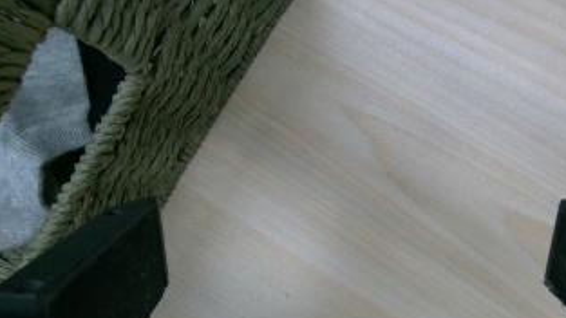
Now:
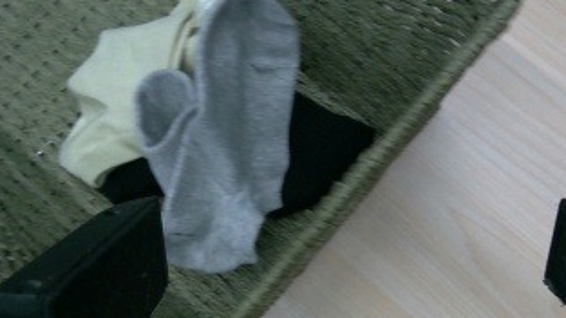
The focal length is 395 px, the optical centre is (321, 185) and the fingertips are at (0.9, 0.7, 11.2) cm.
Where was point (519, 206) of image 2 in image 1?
[442, 88]
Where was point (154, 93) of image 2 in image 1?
out of view
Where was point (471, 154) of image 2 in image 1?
[365, 25]
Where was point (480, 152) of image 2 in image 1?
[378, 21]
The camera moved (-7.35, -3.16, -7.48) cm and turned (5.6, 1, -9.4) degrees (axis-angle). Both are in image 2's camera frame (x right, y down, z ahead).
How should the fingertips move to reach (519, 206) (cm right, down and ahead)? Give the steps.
Same point in image 1: (442, 88)
Lens distortion: small
Without the rotation = (442, 88) rotated by (-5.6, -1, 9.4) degrees = (443, 148)
Shift in x = 443 - 519 = -76 px
Pixels from centre = 443 - 321 = 122 px
Depth = (focal length · move right - pixels from centre · move ahead) / shift = (395 · (-7.35) - 122 · (-7.48)) / (-76) = (-2903.25 - (-912.56)) / (-76) = -1990.69 / (-76) = 26.2 cm
Right of the camera ≈ 13.3 cm
Down from the camera ≈ 1.4 cm
From the fingertips = (right, down, depth) - fingertips = (13.3, 1.4, 26.2) - (0.9, 0.7, 11.2) = (12.4, 0.7, 15.0) cm
Would the fingertips close on that exact spot? no
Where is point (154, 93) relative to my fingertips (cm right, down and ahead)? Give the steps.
Same point in image 1: out of view, so can't triangulate
Depth ≈ 20.6 cm
Right of the camera = (x - centre x) · depth / focal length = (154 - 321) · 20.6 / 395 = -8.7 cm
Down from the camera = (y - centre y) · depth / focal length = (93 - 185) · 20.6 / 395 = -4.8 cm
From the fingertips = (right, down, depth) - fingertips = (-8.7, -4.8, 20.6) - (0.9, 0.7, 11.2) = (-9.6, -5.5, 9.4) cm
Would the fingertips close on that exact spot? no
